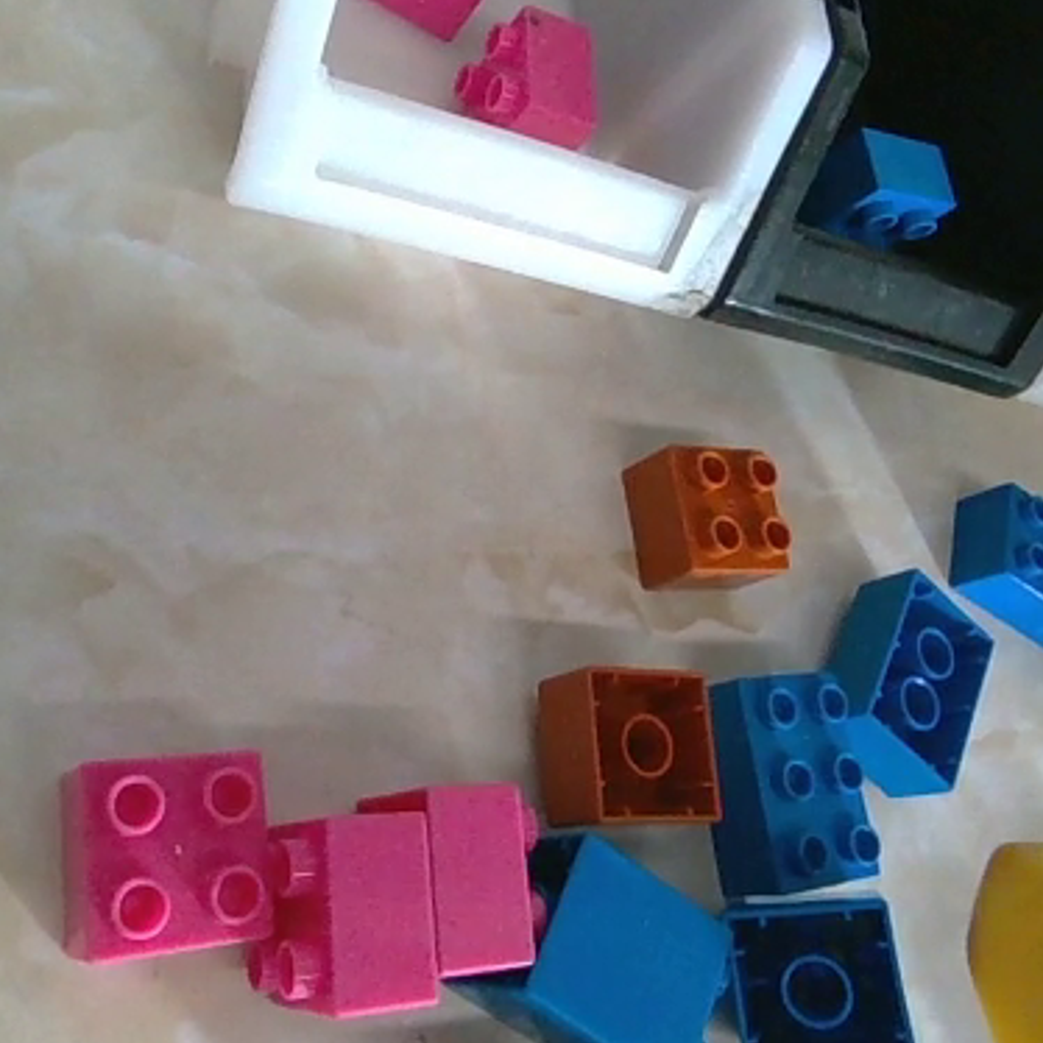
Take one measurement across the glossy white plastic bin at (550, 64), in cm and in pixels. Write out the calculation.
Physical size ≈ 13.9 cm
Endpoints: (227, 64), (826, 64)
Size in pixels = 826 − 227 = 599 px
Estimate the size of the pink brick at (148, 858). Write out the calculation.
Physical size ≈ 3.3 cm
Endpoints: (66, 863), (264, 851)
Size in pixels = √((264 − 66)² + (863 − 851)²) = 198 px
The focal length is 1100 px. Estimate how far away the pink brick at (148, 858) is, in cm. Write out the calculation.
Depth = focal length × physical size ÷ size in pixels = 1100 × 3.3 ÷ 198 = 18.3 cm
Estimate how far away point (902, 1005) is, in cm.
20.5
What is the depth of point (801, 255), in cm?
27.3
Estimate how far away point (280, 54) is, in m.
0.210
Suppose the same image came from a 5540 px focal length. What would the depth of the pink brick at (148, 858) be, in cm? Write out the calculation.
Depth = focal length × physical size ÷ size in pixels = 5540 × 3.3 ÷ 198 = 92.3 cm
